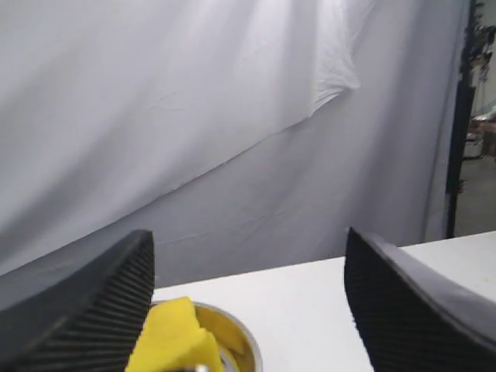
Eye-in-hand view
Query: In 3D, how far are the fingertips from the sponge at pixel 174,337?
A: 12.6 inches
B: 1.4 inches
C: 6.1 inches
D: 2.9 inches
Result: A: 12.6 inches
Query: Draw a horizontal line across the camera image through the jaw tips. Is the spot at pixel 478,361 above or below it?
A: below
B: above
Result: A: below
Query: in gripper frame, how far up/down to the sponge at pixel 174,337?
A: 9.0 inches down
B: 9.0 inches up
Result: A: 9.0 inches down
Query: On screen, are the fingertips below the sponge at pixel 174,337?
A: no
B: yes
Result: A: no
